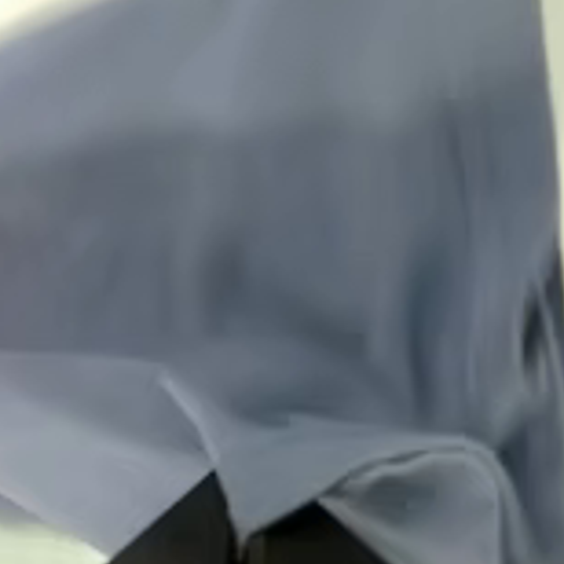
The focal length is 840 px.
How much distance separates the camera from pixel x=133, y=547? 14.0 cm from the camera.
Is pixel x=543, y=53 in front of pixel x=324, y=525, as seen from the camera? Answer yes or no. No.
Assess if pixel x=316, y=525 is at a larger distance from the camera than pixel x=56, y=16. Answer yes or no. No.
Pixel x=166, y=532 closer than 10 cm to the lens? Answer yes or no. No.
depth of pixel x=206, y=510 Roughly 15.7 cm from the viewpoint.
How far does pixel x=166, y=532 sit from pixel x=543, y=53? Somewhere around 13.6 cm.
